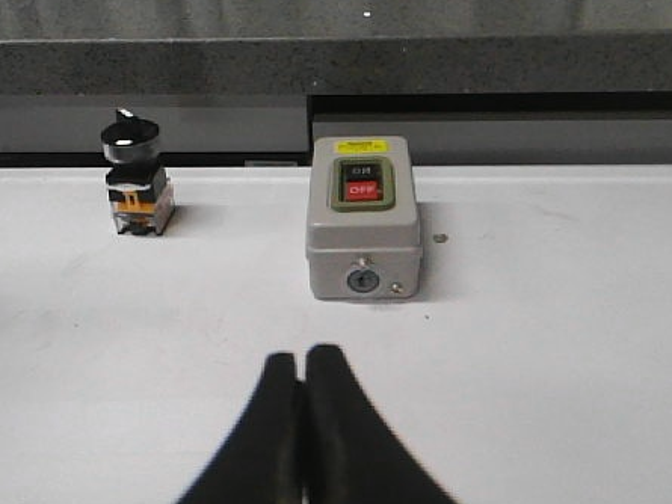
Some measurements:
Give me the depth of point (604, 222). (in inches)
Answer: 18.1 inches
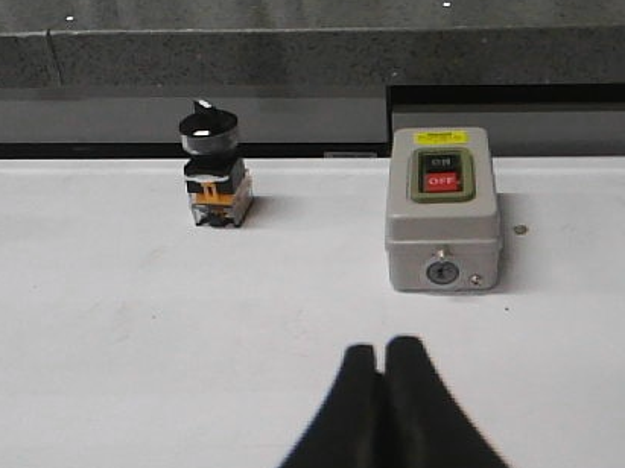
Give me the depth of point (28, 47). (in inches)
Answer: 20.2 inches
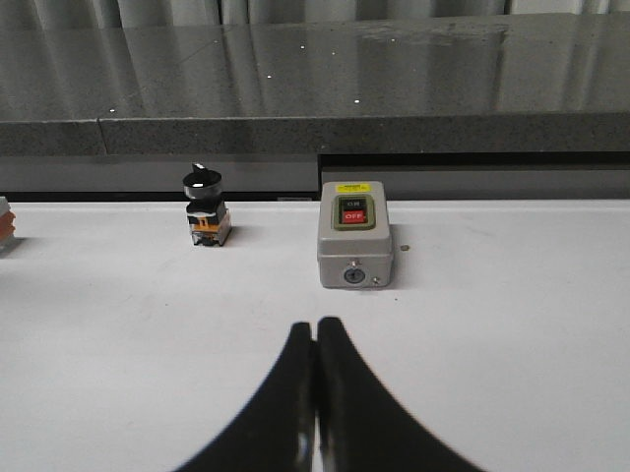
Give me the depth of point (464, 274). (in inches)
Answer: 16.0 inches
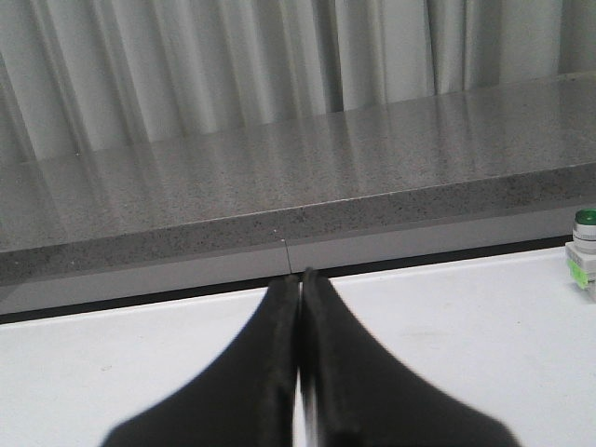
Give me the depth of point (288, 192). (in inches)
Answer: 22.6 inches
